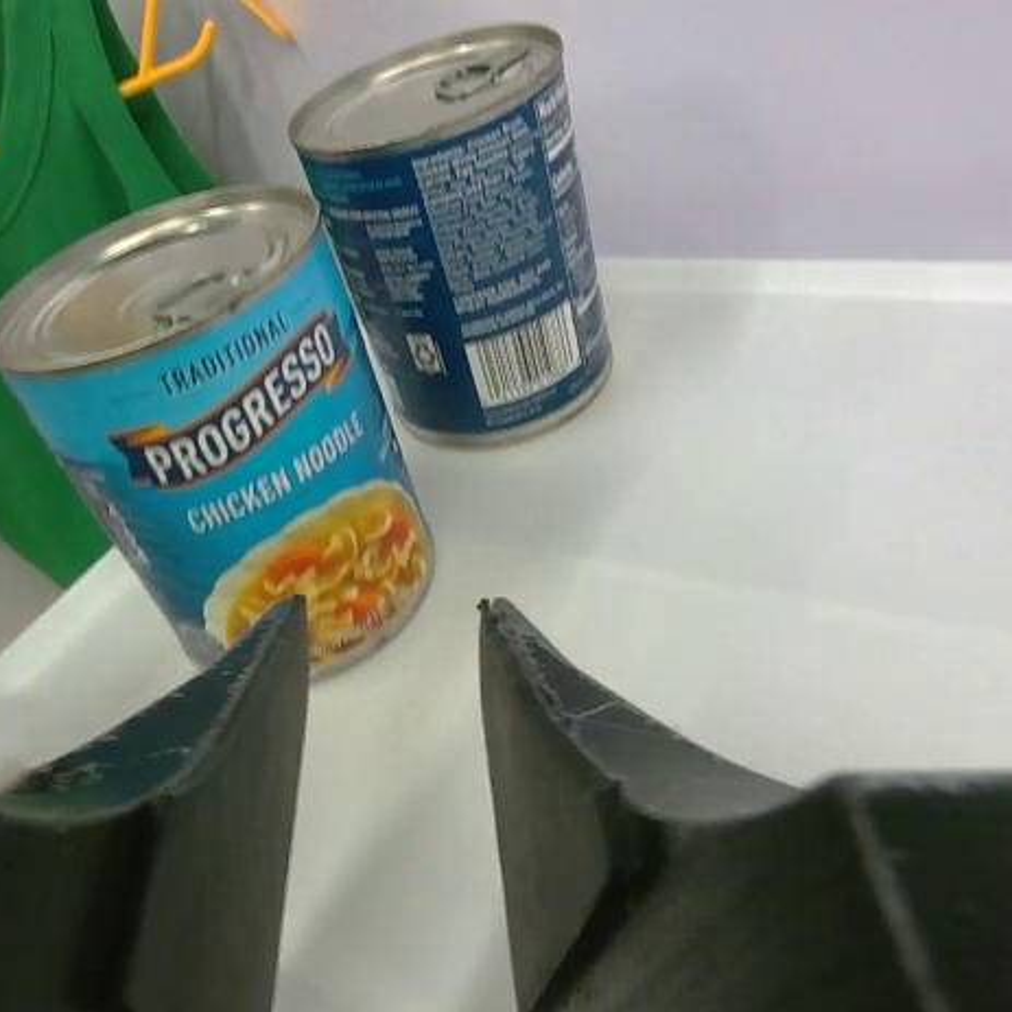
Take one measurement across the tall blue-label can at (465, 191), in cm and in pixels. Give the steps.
Actual span: about 13.5 cm
Edge pixels: (410, 48), (555, 423)
Span in pixels = sqrt((555 - 410)^2 + (423 - 48)^2) = 402 px
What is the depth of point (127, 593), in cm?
28.6
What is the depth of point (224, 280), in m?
0.192
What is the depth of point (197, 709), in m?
0.094
